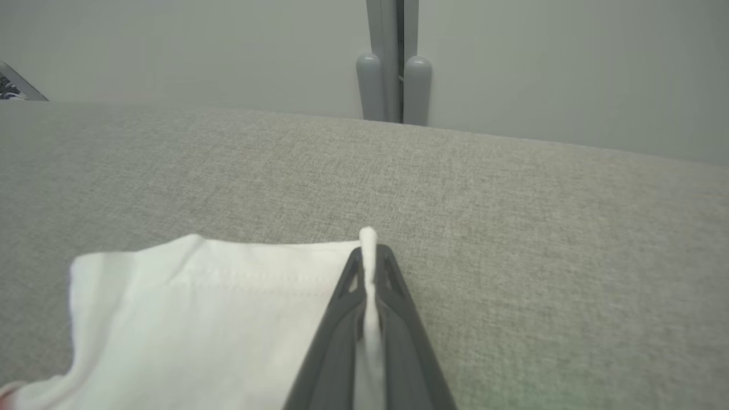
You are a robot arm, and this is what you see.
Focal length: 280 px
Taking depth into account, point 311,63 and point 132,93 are 0.491 m apart.
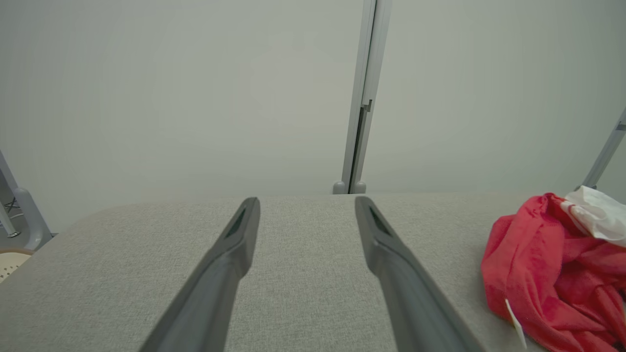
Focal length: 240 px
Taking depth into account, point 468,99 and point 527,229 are 0.640 m apart.
